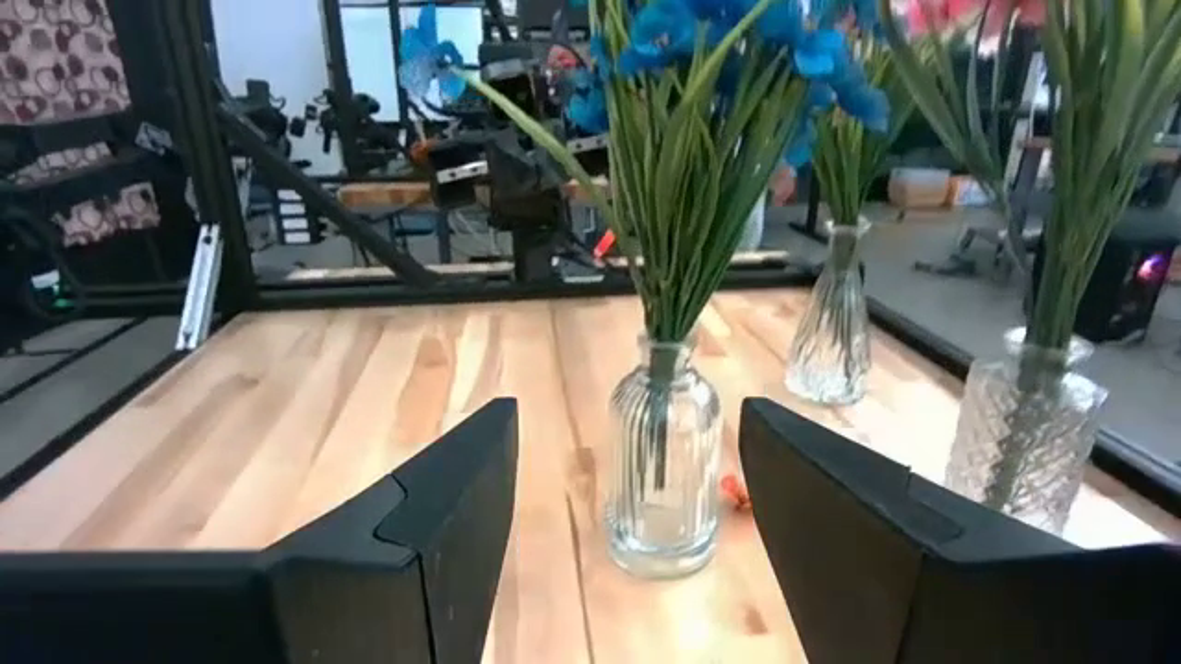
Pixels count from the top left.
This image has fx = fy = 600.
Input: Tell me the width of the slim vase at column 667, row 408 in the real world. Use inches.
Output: 2.2
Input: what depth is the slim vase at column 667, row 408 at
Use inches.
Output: 11.9
